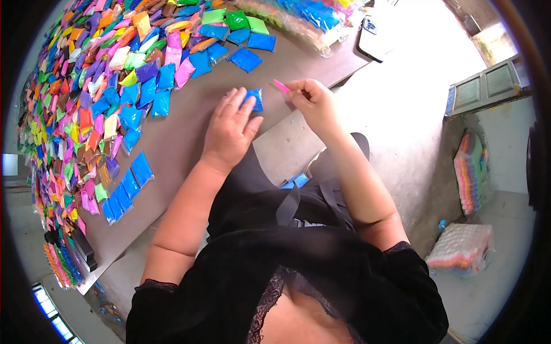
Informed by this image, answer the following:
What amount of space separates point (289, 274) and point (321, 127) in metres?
0.23

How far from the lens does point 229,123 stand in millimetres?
281

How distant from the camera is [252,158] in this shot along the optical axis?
1.793 ft

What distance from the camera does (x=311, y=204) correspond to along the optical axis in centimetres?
37.1

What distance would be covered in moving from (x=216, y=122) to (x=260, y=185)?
0.21 metres

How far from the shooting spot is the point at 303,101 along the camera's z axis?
0.29 meters

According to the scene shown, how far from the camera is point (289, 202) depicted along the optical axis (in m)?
0.33

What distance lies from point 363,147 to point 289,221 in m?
0.38

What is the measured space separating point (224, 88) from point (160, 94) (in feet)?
0.52

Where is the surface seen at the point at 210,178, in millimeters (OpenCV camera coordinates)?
(-110, 22, 297)

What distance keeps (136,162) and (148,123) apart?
9.9 centimetres

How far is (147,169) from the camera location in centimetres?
33.1

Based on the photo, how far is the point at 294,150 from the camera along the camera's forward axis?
3.327 feet

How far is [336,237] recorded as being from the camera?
275 millimetres

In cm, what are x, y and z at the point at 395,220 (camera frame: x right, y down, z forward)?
(22.5, 10.0, 25.8)

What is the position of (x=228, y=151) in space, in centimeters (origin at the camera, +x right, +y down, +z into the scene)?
(-7.5, -2.5, 28.9)

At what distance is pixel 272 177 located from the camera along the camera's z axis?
3.200ft
